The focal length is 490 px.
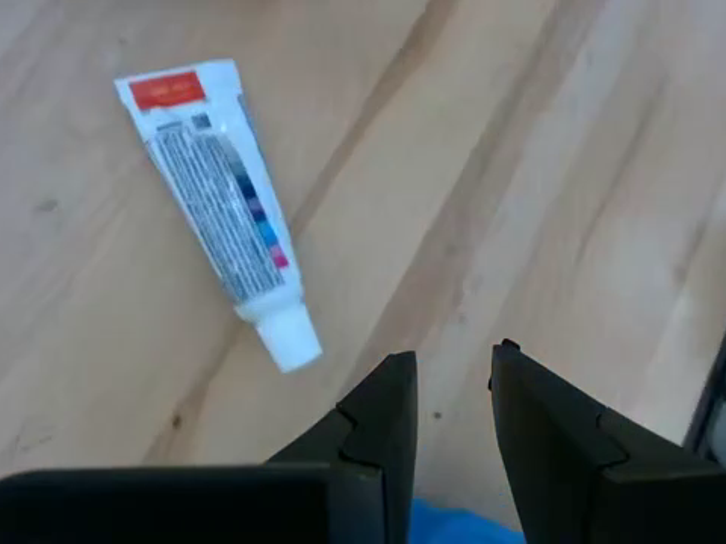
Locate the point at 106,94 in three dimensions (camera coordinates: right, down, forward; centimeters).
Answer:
(-7.8, -5.5, 15.8)

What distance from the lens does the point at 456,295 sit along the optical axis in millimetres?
198

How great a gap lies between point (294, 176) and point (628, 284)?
0.168 meters

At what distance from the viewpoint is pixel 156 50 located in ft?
0.532

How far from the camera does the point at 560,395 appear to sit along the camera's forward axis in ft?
0.249

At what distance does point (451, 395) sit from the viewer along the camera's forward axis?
0.647 feet

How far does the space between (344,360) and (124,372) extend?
7.1 cm

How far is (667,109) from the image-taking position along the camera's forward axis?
0.781ft

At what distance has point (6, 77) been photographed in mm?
149

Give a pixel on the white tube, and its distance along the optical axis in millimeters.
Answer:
[218, 212], 153 millimeters

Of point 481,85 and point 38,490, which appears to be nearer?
point 38,490

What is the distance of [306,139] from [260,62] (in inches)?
1.16

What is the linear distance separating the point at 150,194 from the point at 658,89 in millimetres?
239

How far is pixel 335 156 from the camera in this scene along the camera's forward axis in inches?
7.13

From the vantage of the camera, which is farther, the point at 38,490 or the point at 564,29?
the point at 564,29

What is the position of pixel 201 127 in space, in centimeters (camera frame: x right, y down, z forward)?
(-5.0, -4.5, 15.8)

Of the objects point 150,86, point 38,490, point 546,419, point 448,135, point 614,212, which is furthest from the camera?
point 614,212

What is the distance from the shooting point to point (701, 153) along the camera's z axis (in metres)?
0.246
